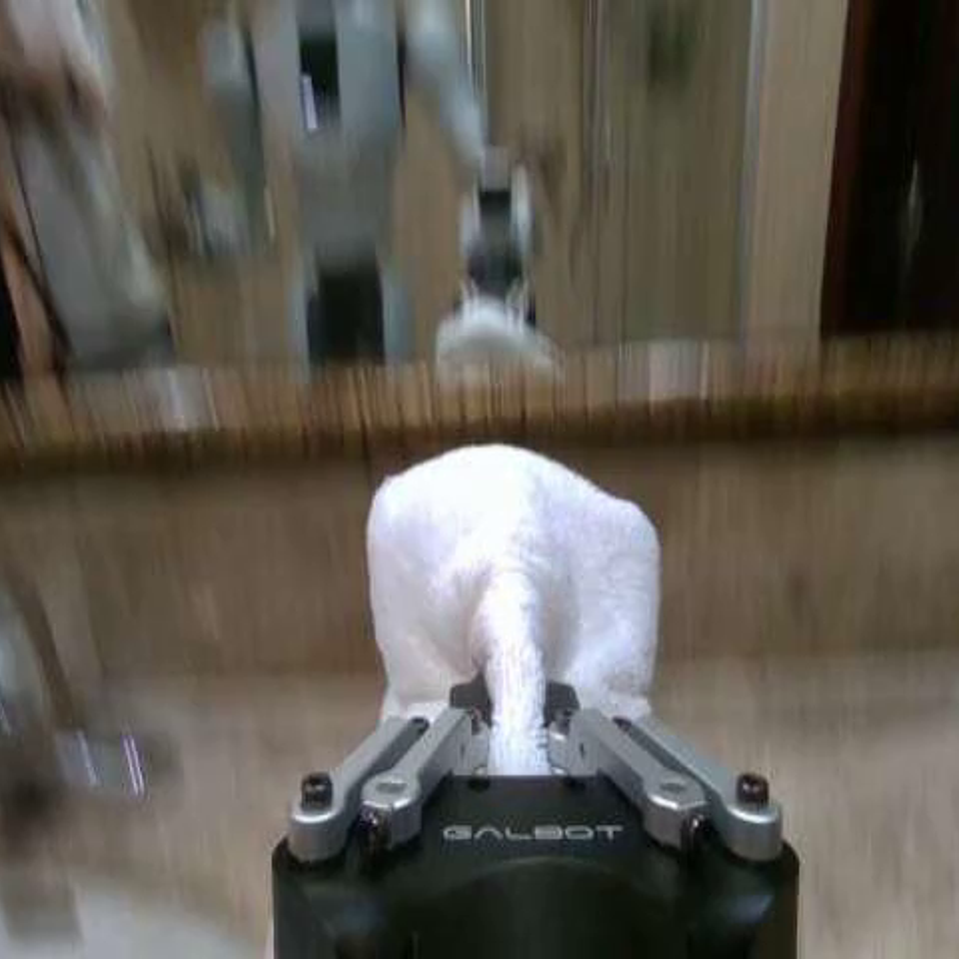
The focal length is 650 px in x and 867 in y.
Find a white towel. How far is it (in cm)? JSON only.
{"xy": [514, 574], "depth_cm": 19.5}
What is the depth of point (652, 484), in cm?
40.8
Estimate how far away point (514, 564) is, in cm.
19.7
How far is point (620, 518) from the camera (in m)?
0.223
